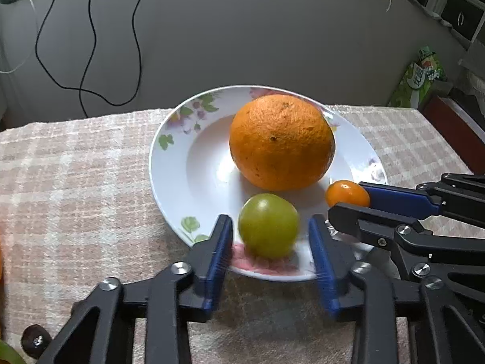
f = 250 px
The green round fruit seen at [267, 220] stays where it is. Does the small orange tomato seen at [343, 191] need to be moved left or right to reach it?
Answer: left
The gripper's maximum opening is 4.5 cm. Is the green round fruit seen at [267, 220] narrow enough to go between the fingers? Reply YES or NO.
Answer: YES
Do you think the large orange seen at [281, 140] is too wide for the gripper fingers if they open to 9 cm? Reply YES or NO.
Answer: NO
